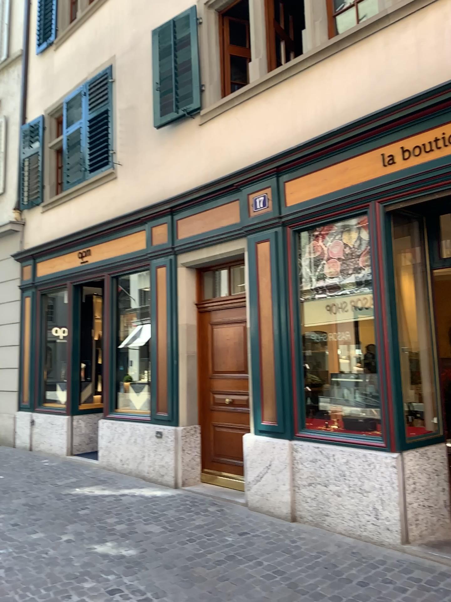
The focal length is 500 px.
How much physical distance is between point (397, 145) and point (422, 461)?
2.65 meters

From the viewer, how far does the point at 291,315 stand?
495 cm

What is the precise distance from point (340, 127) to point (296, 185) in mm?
674

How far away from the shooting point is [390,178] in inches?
165

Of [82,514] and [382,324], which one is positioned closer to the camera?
[382,324]

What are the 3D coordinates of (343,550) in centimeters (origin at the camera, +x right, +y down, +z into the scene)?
(91, 197, 394)

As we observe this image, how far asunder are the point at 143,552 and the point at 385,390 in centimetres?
234

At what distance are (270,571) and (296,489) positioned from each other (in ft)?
3.63

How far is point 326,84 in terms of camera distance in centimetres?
468

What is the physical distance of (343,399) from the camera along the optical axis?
15.8ft

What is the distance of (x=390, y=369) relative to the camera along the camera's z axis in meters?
4.17

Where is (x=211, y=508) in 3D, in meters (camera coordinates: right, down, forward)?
(-0.15, 2.07, 4.99)

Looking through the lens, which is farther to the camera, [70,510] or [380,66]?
[70,510]

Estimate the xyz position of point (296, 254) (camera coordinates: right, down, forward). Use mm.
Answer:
(693, -451, 4996)

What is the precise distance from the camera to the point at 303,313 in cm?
497

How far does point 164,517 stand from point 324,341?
226cm

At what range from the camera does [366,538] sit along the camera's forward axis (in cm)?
410

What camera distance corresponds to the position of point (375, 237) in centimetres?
428

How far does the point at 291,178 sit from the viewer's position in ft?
16.1

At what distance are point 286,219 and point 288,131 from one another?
85 centimetres

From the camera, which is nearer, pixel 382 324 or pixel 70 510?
pixel 382 324
